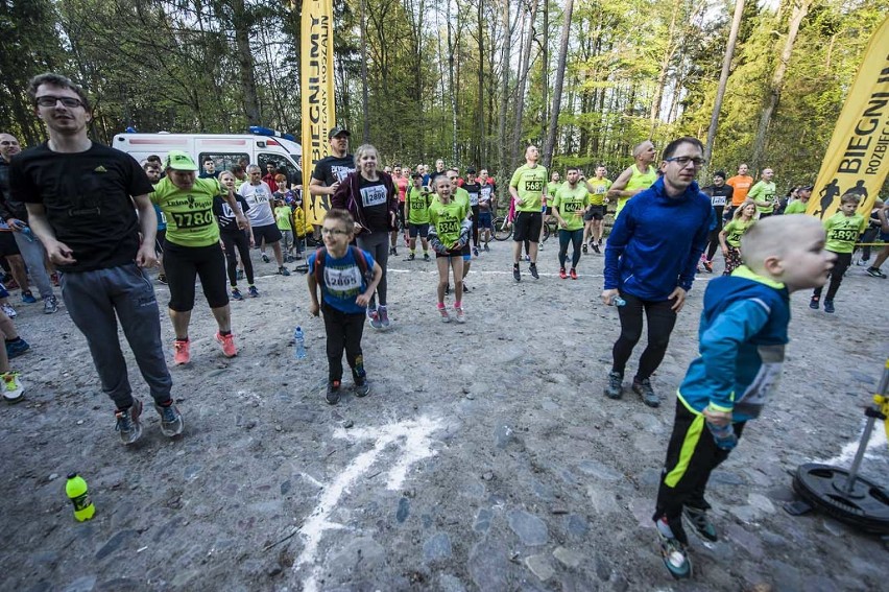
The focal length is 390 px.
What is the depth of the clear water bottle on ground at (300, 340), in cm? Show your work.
Opposite edges: (297, 325), (301, 359)
Physical span ~ 38.2 cm
Span in the image = sqrt((301 - 297)**2 + (359 - 325)**2) = 34 px
Depth = focal length * physical span / span in the image = 390 * 38.2 / 34 = 438.2 cm
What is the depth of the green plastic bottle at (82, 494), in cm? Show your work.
Opposite edges: (72, 474), (87, 521)
Physical span ~ 28.8 cm
Span in the image = sqrt((87 - 72)**2 + (521 - 474)**2) = 49 px
Depth = focal length * physical span / span in the image = 390 * 28.8 / 49 = 229.2 cm
